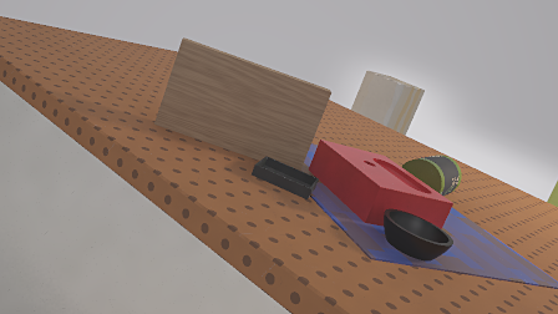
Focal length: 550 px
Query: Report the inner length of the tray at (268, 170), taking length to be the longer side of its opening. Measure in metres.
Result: about 0.060 m
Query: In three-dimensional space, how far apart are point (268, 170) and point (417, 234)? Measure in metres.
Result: about 0.165 m
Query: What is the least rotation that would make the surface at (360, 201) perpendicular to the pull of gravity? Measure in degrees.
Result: about 90°
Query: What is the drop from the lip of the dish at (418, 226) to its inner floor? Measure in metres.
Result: about 0.020 m
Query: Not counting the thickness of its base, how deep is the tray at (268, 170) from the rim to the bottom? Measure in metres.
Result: about 0.010 m
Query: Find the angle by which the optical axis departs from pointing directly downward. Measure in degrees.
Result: about 75°
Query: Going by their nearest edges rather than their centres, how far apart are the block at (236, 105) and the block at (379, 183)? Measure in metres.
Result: about 0.018 m
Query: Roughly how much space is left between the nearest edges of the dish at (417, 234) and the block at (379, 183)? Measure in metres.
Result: about 0.006 m
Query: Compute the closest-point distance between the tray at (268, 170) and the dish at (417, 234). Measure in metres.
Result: about 0.075 m
